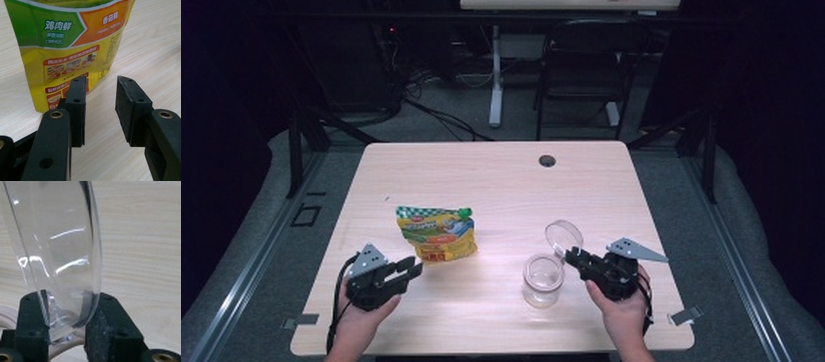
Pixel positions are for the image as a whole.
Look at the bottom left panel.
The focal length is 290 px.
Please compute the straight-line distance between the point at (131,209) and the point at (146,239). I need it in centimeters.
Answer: 7.2 centimeters
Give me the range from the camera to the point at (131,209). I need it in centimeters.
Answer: 38.9 centimeters
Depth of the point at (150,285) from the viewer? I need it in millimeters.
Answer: 277 millimeters
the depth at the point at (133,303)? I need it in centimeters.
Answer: 26.3 centimeters
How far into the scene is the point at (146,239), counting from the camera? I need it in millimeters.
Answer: 333 millimeters
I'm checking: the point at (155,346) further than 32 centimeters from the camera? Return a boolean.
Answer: false
